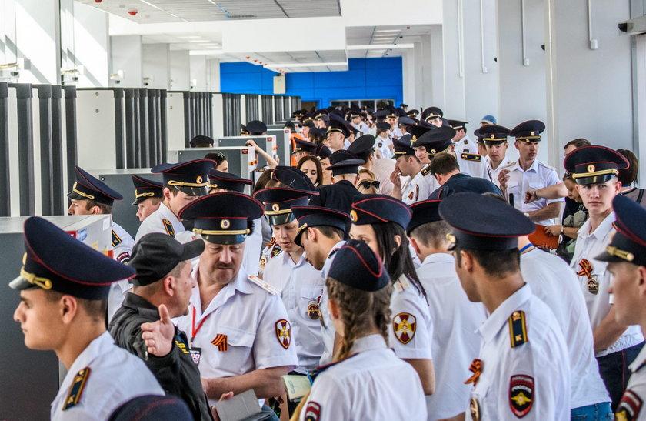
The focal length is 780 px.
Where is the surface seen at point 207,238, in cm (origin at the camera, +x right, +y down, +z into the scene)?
(-47, 11, 314)

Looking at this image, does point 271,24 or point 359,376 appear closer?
point 359,376

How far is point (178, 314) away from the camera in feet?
8.57

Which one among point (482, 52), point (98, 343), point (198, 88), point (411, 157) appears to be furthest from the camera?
point (198, 88)

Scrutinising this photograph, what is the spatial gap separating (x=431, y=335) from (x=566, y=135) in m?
5.12

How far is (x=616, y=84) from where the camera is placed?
7.31 m

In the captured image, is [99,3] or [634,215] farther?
[99,3]

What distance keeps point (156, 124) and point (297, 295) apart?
3.92 m

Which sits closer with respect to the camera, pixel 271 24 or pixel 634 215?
pixel 634 215

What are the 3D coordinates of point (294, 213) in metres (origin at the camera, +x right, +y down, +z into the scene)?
(-0.14, 0.02, 3.86)

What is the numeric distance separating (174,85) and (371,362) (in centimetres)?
1712

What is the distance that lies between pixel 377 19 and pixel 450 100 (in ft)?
8.18

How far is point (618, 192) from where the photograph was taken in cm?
438

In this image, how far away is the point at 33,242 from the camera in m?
1.89

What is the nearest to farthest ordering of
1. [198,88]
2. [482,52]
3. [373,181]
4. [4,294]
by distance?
1. [4,294]
2. [373,181]
3. [482,52]
4. [198,88]

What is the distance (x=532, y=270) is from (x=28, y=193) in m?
2.68

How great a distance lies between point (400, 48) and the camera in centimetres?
2961

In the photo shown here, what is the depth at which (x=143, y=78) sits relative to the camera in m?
16.2

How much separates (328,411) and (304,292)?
66.2 inches

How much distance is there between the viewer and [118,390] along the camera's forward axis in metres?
1.79

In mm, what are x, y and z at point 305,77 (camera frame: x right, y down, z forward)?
(-849, -6524, 38188)

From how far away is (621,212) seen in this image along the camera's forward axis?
79.4 inches

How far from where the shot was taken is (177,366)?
226 centimetres
